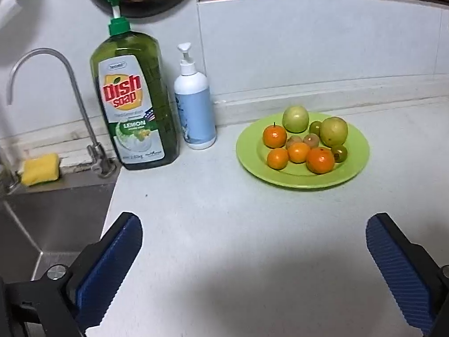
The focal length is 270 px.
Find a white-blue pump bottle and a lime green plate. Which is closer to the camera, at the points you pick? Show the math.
White-blue pump bottle: at (193, 107), depth ≈ 44.2 cm
Lime green plate: at (355, 167), depth ≈ 39.2 cm
Depths: 39.2 < 44.2
Closer: lime green plate
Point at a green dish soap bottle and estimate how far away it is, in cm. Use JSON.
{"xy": [133, 107], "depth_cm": 38.4}
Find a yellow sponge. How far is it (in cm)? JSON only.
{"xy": [40, 169], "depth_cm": 43.9}
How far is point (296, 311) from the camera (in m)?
0.230
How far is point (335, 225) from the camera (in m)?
0.324
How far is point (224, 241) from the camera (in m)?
0.315
